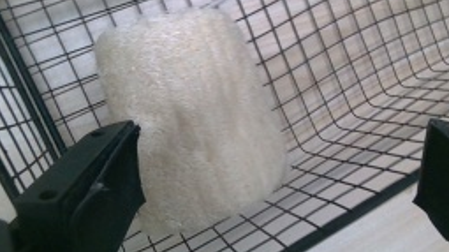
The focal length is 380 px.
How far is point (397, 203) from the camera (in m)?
0.242
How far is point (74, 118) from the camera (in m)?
0.174
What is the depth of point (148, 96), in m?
0.132
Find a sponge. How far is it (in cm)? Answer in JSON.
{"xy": [191, 118], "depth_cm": 13.1}
